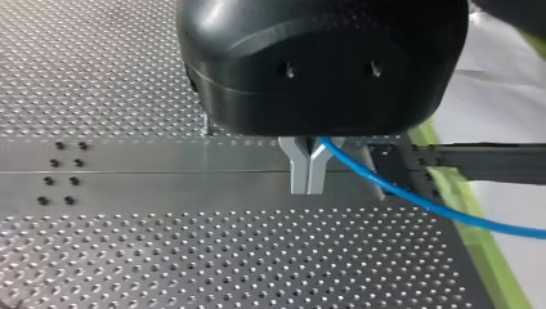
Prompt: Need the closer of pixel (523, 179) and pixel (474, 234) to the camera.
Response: Pixel (474, 234).

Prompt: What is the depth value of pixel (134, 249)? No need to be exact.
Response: 18 inches.

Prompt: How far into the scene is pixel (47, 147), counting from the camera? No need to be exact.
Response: 21 inches.

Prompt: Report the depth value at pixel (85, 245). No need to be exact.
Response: 18 inches.

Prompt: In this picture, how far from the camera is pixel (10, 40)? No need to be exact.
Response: 26 inches.

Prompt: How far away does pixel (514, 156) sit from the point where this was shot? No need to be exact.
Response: 26 inches.

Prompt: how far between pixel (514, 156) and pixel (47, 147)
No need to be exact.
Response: 29 inches.

